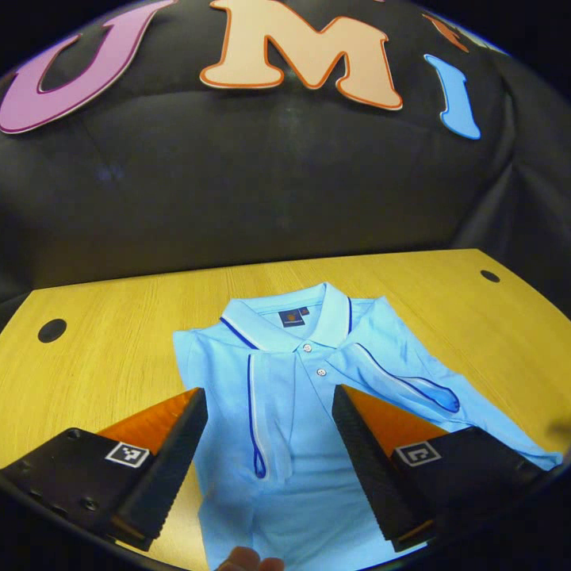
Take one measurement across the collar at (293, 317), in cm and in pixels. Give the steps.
Physical size: about 15.8 cm
Edge pixels: (225, 323), (350, 313)
Size in the image = sqrt((350 - 225)^2 + (323 - 313)^2) = 125 px
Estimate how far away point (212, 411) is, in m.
0.20
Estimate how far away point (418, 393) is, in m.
0.18
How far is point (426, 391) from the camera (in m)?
0.18
